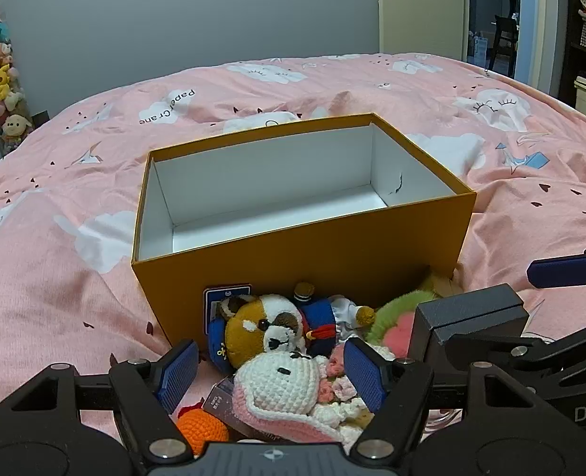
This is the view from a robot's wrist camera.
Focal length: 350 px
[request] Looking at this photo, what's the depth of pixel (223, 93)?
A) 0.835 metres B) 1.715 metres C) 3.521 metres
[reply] A
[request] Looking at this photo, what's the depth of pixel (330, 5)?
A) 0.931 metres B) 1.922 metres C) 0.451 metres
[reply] B
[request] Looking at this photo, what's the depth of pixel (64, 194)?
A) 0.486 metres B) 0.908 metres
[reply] A
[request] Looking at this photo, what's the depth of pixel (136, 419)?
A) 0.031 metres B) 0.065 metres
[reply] B
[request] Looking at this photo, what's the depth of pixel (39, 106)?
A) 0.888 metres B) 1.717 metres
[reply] B
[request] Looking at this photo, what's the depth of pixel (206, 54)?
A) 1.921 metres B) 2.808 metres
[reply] A
